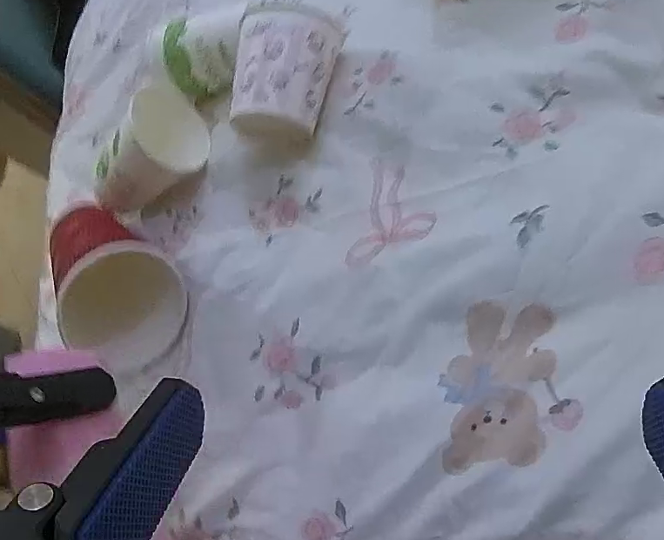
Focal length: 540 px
1. Point (613, 422) — depth?
About 178 millimeters.
2. Estimate how far point (376, 217) lies from point (506, 409) in the physical scene.
About 122 millimeters apart.
3. Range to point (506, 409)?
It's about 209 millimeters away.
4. Given 200 millimeters, is point (139, 472) nearer the camera than that? (yes/no)
Yes.
